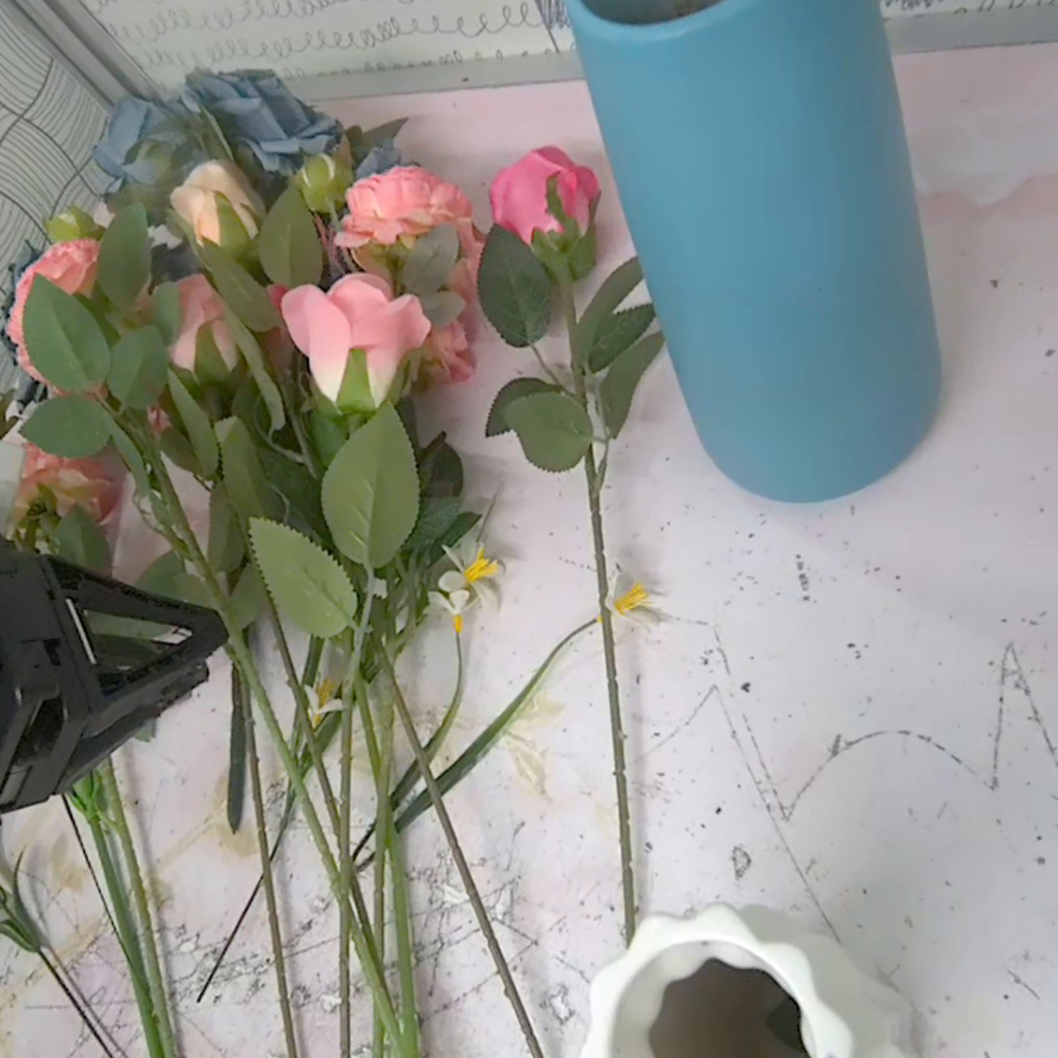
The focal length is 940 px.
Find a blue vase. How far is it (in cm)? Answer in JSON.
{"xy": [744, 99], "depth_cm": 23.2}
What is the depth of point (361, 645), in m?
0.450
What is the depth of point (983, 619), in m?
0.351
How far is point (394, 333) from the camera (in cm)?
41.4
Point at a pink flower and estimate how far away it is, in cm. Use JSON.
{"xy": [343, 320], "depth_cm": 40.8}
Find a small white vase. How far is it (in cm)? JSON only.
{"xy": [744, 938], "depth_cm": 18.2}
